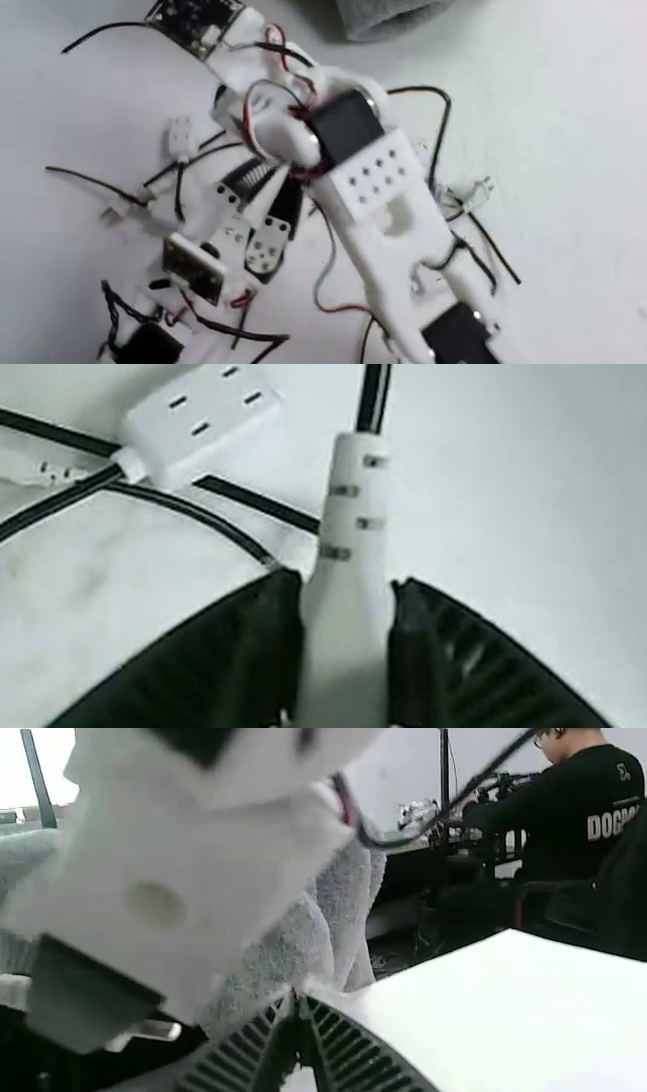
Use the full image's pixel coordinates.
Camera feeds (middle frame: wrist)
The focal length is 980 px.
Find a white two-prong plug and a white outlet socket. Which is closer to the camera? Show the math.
White two-prong plug: at (334, 668), depth ≈ 12.2 cm
White outlet socket: at (203, 419), depth ≈ 32.8 cm
Comparison: 12.2 < 32.8
Answer: white two-prong plug
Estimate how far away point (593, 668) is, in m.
0.360
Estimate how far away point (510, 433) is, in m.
0.383
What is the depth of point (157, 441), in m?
0.321
